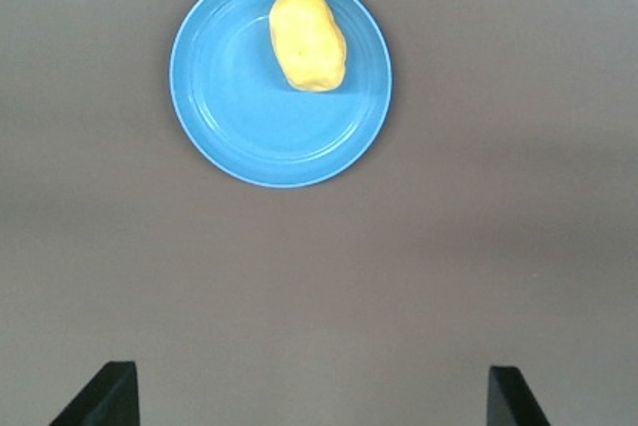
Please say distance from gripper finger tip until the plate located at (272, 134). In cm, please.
Approximately 41.3 centimeters.
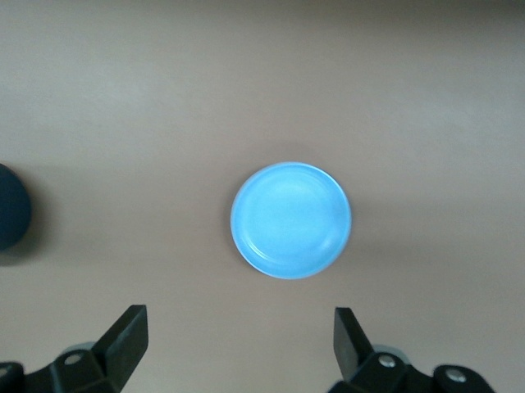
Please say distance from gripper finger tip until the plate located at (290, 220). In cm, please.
Approximately 38.3 centimeters.
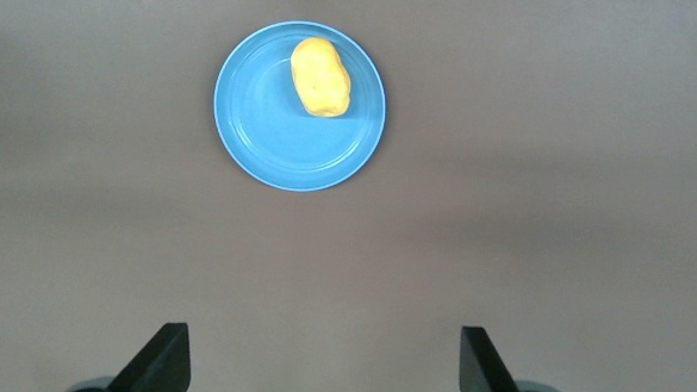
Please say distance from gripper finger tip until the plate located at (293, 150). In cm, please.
Approximately 41.3 centimeters.
